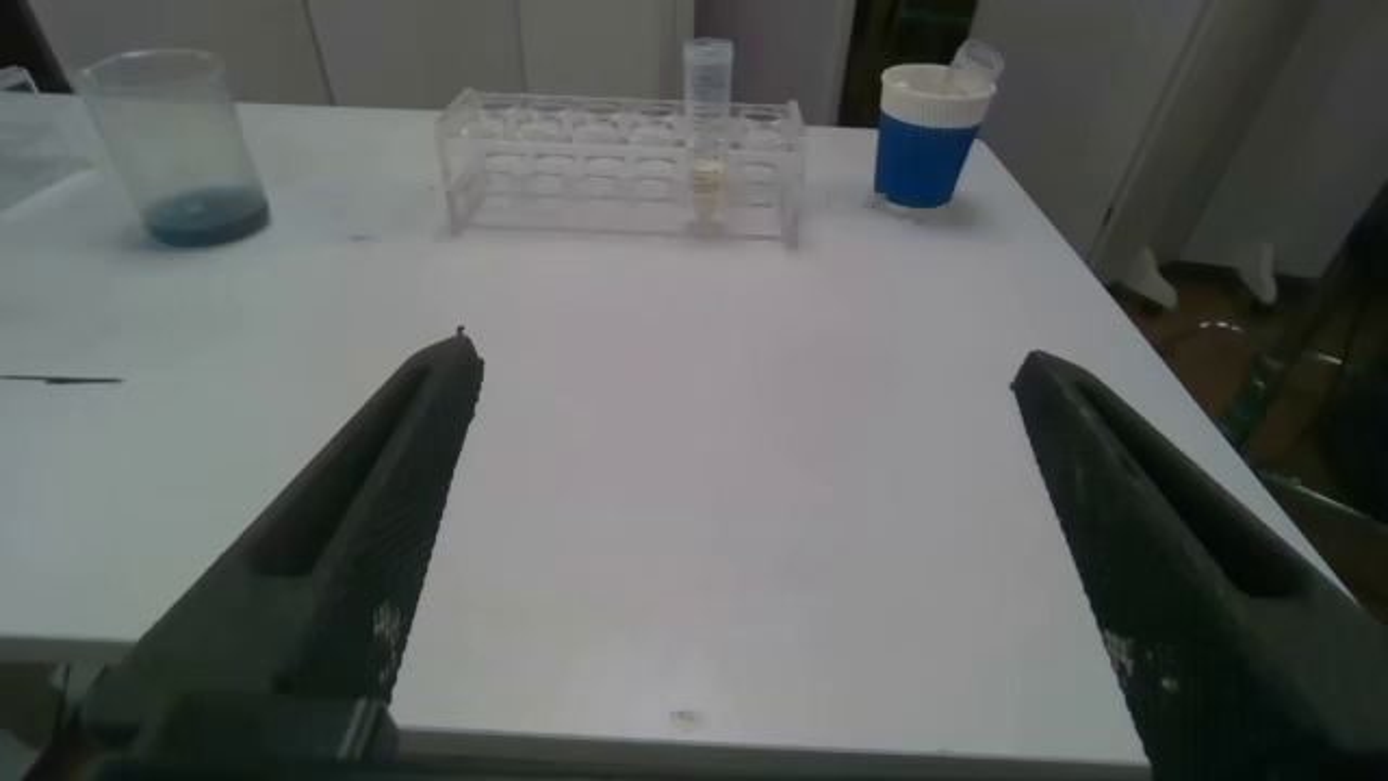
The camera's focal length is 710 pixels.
Looking at this photo, which side of the blue-and-white paper cup at (933, 111) holds the emptied graduated tube at (705, 50), right or left?
Left
Does a tool sliding straight from the blue-and-white paper cup at (933, 111) to the emptied graduated tube at (705, 50) move toward the image's right edge?
No
